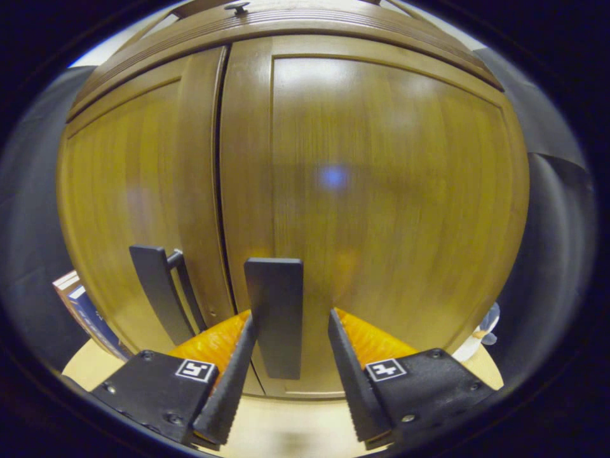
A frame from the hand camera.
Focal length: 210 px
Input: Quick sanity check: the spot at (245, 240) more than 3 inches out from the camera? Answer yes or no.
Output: yes
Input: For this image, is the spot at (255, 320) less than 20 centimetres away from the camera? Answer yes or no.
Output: yes
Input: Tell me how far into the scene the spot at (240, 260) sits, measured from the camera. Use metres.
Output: 0.138 metres
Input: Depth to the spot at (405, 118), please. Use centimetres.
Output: 10.4 centimetres
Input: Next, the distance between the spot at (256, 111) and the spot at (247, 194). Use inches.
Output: 2.5 inches
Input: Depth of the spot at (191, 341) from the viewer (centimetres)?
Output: 8.4 centimetres
